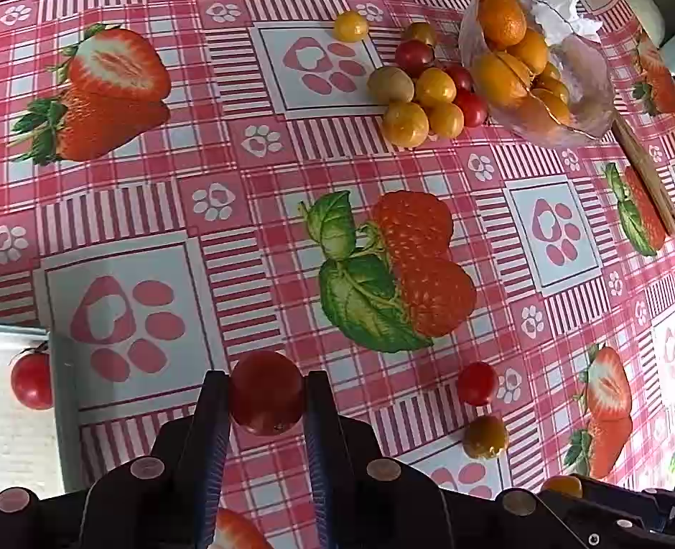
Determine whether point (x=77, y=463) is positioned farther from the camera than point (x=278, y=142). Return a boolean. False
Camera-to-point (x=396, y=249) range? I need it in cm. 21.7 cm
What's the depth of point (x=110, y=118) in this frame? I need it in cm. 18.2 cm
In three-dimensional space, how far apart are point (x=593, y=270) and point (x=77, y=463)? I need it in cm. 31.1 cm
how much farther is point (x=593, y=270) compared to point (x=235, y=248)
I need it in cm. 7.8 cm
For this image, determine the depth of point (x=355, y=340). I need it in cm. 19.8 cm
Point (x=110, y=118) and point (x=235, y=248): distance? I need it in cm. 8.9 cm
